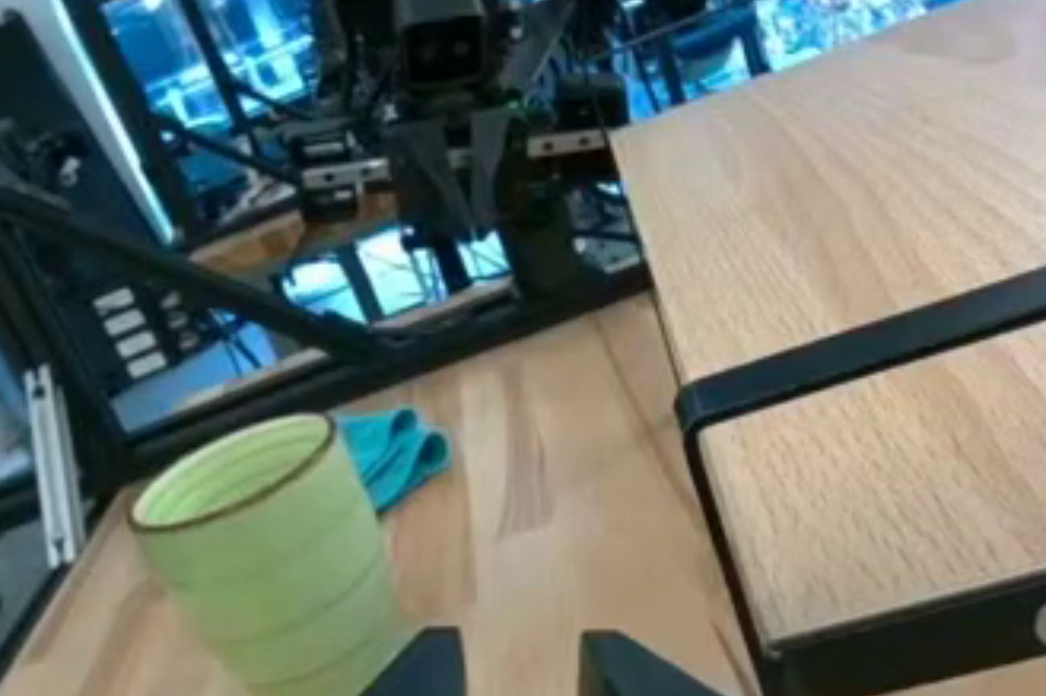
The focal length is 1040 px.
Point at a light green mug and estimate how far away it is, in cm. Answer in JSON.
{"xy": [255, 529], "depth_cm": 36.7}
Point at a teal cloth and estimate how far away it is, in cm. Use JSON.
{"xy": [399, 449], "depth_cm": 60.3}
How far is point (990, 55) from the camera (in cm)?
33.6
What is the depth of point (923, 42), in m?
0.393
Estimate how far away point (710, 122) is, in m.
0.408
